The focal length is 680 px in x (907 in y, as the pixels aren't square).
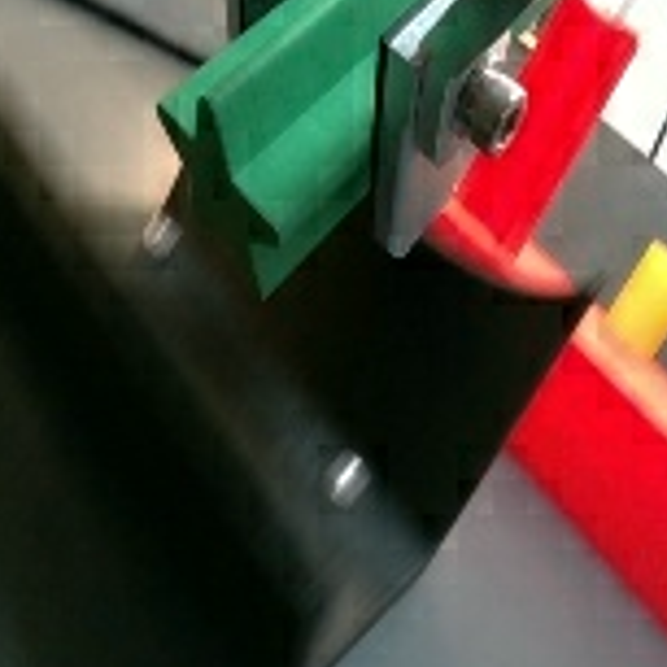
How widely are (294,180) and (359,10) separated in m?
0.031

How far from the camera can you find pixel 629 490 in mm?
292

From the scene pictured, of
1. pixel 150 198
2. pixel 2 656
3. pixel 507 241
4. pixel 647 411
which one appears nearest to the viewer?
pixel 2 656

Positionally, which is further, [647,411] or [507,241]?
[507,241]

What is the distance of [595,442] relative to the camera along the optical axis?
298 mm

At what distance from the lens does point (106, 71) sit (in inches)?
12.26

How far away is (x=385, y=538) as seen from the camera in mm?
175

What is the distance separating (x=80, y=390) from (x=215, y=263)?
0.084m

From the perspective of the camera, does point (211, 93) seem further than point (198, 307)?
No

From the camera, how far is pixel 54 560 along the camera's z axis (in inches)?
4.45

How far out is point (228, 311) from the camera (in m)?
0.202

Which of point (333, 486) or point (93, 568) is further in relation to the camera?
point (333, 486)

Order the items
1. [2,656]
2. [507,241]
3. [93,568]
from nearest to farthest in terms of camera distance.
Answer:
[2,656]
[93,568]
[507,241]

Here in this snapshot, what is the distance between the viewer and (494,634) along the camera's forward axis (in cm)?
19.4

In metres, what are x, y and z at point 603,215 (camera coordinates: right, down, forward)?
(0.226, -0.075, 0.574)

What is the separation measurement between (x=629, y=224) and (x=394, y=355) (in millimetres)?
448

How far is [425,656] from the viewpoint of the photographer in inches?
6.50

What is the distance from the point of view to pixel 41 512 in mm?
117

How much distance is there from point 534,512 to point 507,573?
0.061m

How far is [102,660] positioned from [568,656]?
0.157 meters

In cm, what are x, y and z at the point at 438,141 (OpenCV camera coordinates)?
(1.7, -2.4, 11.2)

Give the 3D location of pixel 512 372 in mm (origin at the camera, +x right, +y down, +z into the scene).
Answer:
(45, 7, 175)

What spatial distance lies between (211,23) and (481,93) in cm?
39.1
